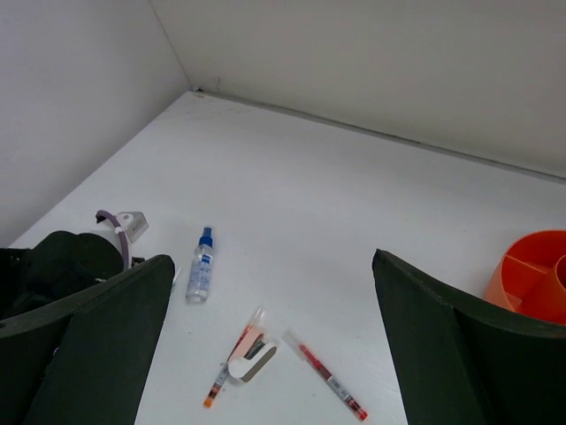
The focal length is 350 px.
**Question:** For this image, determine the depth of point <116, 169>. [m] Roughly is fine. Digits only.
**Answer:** 0.76

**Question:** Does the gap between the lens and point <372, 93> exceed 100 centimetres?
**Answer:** No

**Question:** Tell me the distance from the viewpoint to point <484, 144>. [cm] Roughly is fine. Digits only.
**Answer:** 59

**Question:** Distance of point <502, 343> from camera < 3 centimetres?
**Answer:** No

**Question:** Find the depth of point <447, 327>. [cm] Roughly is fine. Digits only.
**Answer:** 8

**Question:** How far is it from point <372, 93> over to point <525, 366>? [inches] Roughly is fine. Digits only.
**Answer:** 26

